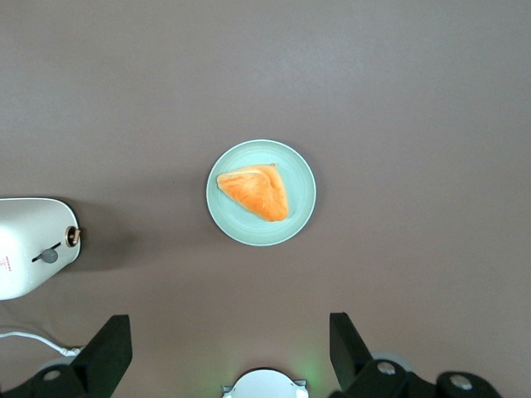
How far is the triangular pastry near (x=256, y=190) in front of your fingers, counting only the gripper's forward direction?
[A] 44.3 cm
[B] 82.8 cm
[A]
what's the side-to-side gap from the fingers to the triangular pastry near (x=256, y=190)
1.0 cm to the right
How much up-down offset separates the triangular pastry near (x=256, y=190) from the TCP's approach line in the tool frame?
0.5 cm up
